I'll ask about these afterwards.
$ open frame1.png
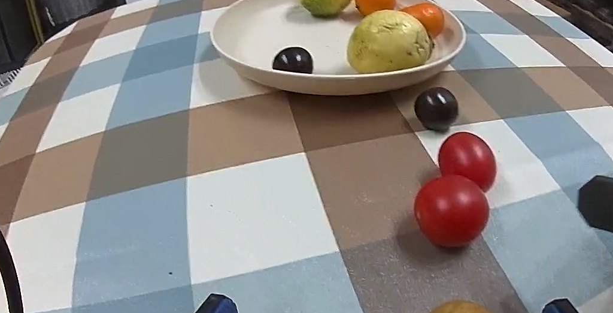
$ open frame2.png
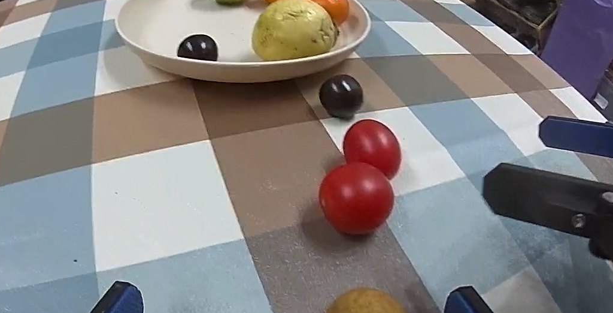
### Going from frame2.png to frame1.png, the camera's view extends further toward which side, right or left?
left

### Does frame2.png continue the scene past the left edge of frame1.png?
no

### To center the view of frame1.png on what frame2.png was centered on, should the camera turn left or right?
right

